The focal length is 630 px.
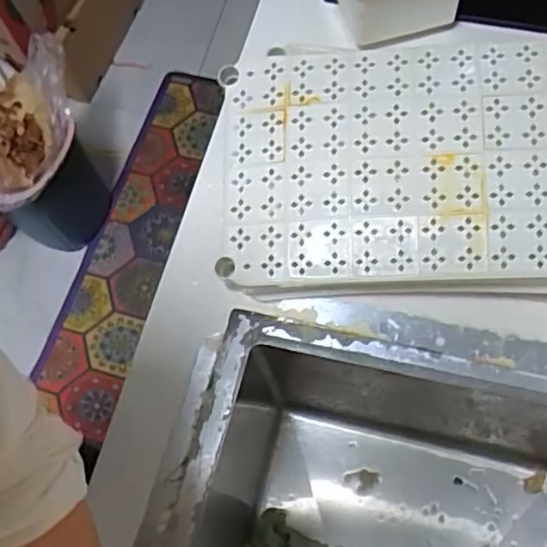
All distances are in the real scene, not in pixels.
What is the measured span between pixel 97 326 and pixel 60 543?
111.3cm

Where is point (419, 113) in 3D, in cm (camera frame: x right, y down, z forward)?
(12.2, -13.4, 53.0)

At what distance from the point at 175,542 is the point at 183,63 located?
5.616ft

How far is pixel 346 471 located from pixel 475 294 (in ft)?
0.93

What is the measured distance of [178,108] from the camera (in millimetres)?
1587

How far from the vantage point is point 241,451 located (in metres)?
0.74

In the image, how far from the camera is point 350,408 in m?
0.69

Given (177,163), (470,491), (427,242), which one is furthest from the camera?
(177,163)

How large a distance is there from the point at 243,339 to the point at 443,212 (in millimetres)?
203

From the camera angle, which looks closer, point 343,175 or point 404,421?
point 343,175

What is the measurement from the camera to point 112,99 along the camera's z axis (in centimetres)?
164.0

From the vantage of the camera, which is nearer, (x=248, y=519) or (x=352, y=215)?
(x=352, y=215)

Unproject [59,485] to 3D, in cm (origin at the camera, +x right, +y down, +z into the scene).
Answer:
(-10.7, 10.6, 31.7)

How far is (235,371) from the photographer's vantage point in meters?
0.55

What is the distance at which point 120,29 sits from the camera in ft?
5.40

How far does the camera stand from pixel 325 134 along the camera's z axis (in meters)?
0.55

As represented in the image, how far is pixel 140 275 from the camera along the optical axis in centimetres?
139.7

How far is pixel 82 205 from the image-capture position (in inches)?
58.80

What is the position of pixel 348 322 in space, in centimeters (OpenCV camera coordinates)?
(6.7, 4.4, 55.2)

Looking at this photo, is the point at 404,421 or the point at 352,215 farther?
the point at 404,421

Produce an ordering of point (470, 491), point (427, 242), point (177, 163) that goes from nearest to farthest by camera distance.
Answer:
point (427, 242) → point (470, 491) → point (177, 163)

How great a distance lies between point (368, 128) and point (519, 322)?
21.4cm

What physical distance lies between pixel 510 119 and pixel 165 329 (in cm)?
34.6
